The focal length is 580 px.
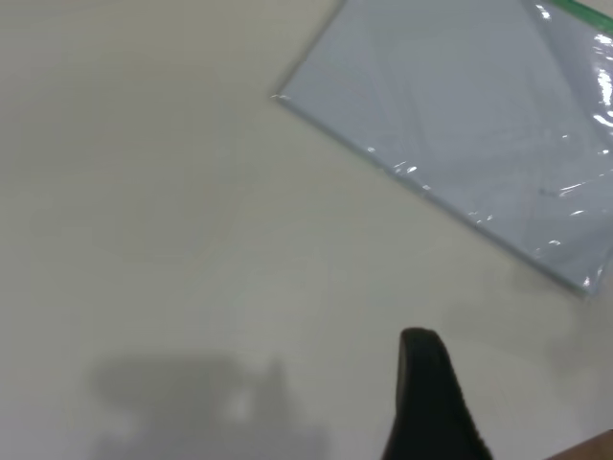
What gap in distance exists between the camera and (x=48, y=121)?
17.99 inches

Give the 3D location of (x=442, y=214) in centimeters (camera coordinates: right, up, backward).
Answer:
(10.8, 1.9, -49.0)

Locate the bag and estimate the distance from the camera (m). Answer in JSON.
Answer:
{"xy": [469, 115], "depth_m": 0.510}

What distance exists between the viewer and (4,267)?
0.428m

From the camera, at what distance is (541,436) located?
0.462 meters

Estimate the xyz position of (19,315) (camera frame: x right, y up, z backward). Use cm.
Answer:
(-20.9, -5.6, -42.3)

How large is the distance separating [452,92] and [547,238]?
5.83 inches

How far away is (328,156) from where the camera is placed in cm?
48.5

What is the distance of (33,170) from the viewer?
44.7 cm

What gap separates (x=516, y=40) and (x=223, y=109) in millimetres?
268

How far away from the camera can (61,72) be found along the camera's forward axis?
1.531 ft

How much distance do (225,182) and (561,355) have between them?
11.97 inches

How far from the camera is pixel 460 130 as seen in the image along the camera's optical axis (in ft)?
1.657

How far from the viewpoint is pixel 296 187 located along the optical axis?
1.560ft

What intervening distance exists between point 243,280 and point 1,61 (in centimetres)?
25.5
